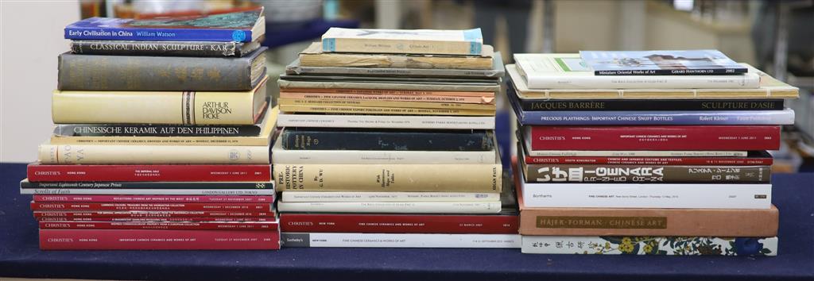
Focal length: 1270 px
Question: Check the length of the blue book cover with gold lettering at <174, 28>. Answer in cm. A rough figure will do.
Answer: Roughly 22 centimetres.

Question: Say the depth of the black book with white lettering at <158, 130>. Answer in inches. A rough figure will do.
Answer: Approximately 56 inches.

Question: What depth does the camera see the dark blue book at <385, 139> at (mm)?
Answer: The depth is 1423 millimetres.

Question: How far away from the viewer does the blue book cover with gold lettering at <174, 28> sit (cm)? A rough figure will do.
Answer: The blue book cover with gold lettering at <174, 28> sits about 141 centimetres away.

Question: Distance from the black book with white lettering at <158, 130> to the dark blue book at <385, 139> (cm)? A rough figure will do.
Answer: Roughly 25 centimetres in a straight line.

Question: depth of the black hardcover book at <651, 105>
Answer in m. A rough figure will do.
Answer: The depth is 1.39 metres.

